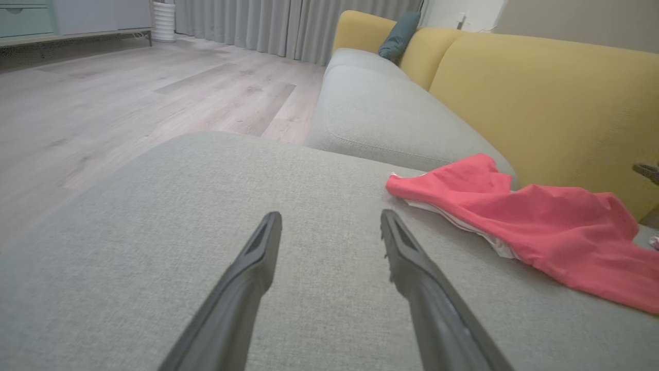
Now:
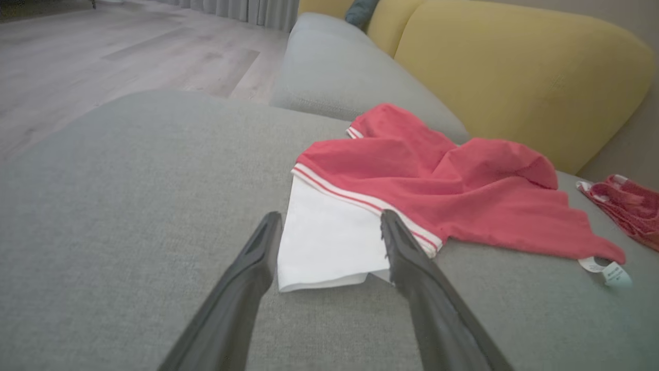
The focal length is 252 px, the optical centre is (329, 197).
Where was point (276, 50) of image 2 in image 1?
[311, 83]
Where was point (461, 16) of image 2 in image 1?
[502, 51]
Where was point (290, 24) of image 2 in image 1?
[325, 59]
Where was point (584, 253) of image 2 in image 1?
out of view
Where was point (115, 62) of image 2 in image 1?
[165, 95]
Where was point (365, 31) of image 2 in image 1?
[399, 64]
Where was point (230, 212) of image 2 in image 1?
[279, 283]
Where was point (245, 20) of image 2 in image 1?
[283, 56]
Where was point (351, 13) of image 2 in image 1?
[385, 47]
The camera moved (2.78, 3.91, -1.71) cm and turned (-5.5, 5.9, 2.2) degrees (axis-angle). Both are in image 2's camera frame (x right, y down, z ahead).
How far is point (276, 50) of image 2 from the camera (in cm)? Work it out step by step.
Same point in image 1: (311, 83)
Lens distortion: small
Without the rotation = (311, 83) rotated by (5.5, -5.9, -2.2) degrees = (278, 52)
Shift in x = 278 - 276 = 2 px, too small to triangulate
Depth by eye ~ 232.5 cm
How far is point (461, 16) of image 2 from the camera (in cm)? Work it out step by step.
Same point in image 1: (502, 51)
Lens distortion: too large to triangulate
Depth by eye ~ 92.8 cm
